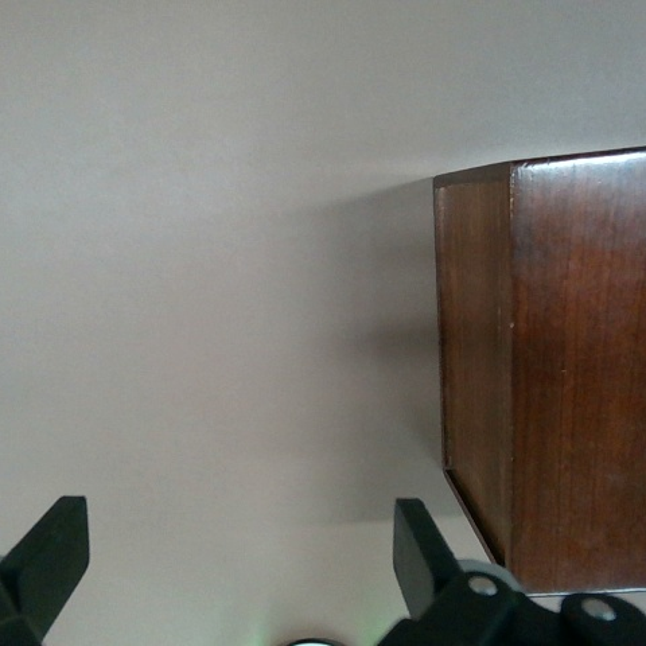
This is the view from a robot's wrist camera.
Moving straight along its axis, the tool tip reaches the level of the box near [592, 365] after 21cm.
